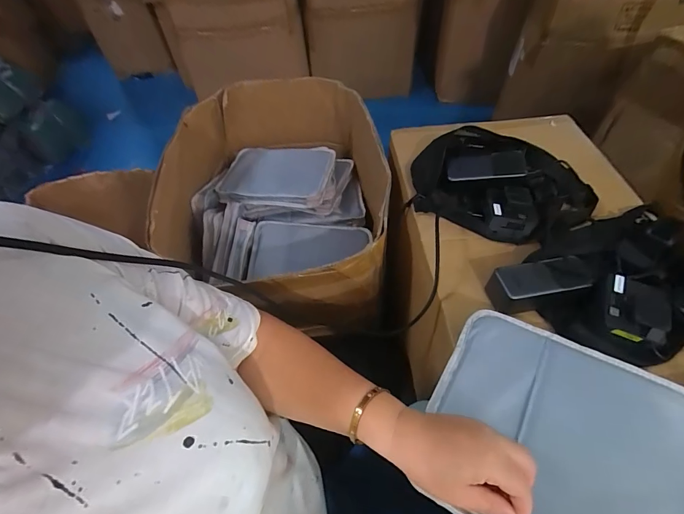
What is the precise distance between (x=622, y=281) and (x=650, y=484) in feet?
0.82

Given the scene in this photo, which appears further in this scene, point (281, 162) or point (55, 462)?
point (281, 162)

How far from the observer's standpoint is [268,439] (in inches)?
10.96

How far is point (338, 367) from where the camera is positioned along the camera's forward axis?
0.37 metres

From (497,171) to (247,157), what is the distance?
0.72 meters

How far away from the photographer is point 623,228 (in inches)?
21.99

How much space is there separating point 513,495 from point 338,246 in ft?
2.19

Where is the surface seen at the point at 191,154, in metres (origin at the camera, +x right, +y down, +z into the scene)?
(-0.436, -0.299, 1.034)

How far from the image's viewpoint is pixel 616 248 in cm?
53.7

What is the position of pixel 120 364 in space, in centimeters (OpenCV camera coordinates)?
(-13.9, 6.7, 22.2)

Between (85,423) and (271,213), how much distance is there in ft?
2.65

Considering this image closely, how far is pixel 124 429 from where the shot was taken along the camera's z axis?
209 millimetres

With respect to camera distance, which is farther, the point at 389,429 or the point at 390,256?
the point at 390,256

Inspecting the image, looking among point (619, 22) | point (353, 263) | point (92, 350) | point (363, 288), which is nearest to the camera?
point (92, 350)

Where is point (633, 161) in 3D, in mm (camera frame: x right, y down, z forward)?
(913, -298, 1113)

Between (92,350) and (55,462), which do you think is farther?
(92,350)

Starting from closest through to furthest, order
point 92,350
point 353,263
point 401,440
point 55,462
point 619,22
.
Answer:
point 55,462, point 92,350, point 401,440, point 353,263, point 619,22

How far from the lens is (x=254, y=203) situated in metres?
0.95

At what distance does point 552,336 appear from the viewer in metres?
0.42

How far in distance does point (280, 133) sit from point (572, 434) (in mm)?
1076

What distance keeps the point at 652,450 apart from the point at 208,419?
409 mm

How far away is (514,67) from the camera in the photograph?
5.110 feet

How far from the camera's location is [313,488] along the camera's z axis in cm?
43.7
